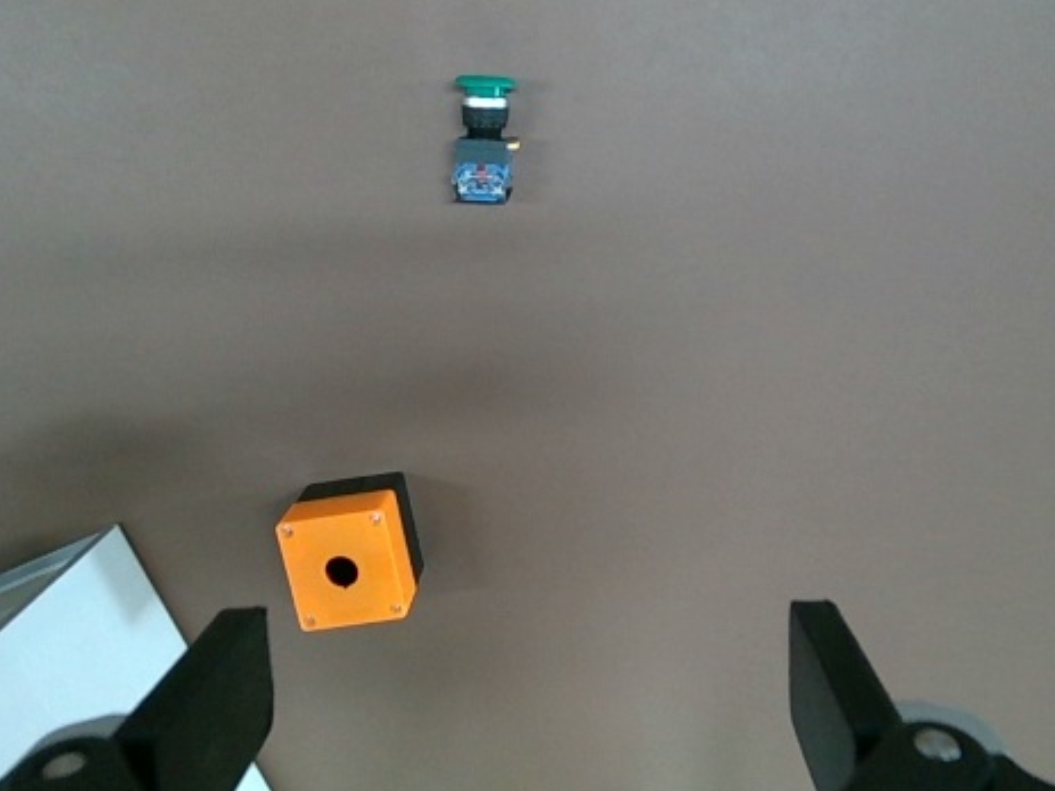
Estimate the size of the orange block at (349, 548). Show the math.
Actual size: about 9.6 cm
Endpoints: (335, 482), (365, 623)
Size in pixels = sqrt((365 - 335)^2 + (623 - 482)^2) = 144 px
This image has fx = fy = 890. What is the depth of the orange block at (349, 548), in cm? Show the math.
Distance from the camera = focal length * actual size / size in pixels = 890 * 9.6 / 144 = 59.3 cm
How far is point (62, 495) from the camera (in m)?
0.63
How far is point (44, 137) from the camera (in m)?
0.58
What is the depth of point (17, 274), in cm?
59.5
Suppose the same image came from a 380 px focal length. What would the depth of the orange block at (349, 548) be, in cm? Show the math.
Distance from the camera = focal length * actual size / size in pixels = 380 * 9.6 / 144 = 25.3 cm
